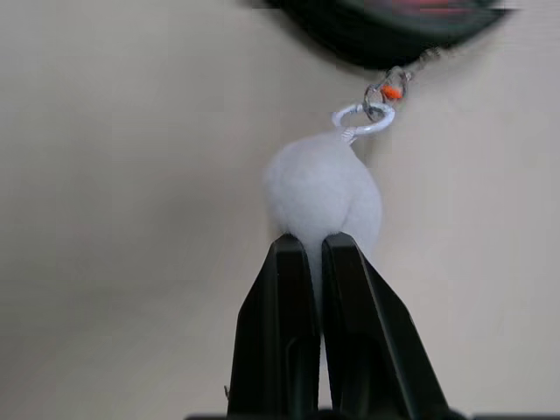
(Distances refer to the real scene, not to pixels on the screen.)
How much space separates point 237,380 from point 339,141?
75mm

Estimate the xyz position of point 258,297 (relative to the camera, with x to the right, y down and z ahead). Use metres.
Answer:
(-0.004, 0.018, 0.069)

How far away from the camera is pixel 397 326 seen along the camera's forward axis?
0.06m

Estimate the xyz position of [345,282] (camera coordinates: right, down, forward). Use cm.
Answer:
(1.4, 1.5, 6.9)

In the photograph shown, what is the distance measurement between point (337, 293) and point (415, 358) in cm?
1.8

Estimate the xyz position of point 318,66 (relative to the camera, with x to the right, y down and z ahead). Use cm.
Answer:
(2.2, -7.1, 17.2)

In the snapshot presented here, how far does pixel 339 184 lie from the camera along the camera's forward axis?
94 millimetres

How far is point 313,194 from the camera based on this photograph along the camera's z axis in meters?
0.09

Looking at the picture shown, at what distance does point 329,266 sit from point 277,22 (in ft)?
0.46

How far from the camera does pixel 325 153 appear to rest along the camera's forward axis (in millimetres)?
98

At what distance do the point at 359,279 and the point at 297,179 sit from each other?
0.03 metres

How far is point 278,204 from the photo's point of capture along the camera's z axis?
91mm

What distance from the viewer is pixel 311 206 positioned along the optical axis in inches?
3.47

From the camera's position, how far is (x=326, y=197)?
0.296ft

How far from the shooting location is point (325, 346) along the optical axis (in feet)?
0.24

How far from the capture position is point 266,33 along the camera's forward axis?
0.17 m
